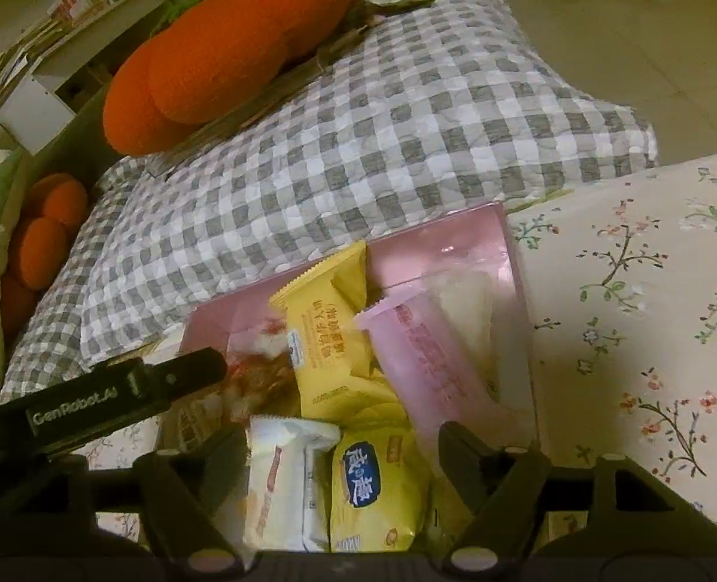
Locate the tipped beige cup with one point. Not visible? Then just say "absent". absent
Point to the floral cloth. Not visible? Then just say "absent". (x=705, y=310)
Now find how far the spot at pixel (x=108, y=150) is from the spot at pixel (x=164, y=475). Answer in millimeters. 781
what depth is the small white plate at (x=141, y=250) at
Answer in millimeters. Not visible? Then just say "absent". absent
